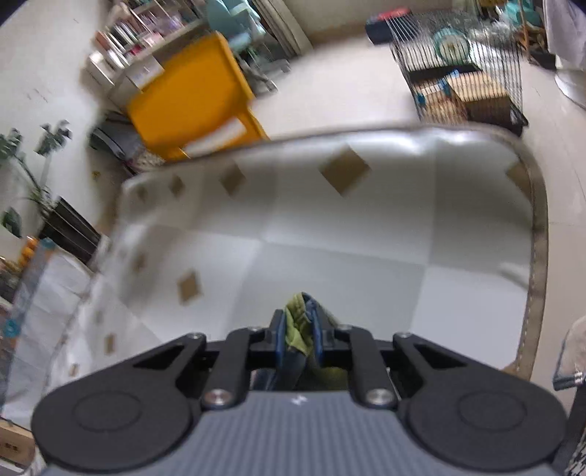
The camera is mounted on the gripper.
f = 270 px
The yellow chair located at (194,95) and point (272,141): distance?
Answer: 0.227 meters
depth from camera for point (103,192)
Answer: 1.556 meters
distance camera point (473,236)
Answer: 0.182 meters
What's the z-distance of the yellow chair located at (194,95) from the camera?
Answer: 0.420 meters
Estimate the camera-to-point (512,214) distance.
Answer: 0.163 meters
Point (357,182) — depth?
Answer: 0.253 meters
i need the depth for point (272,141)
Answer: 0.342 meters
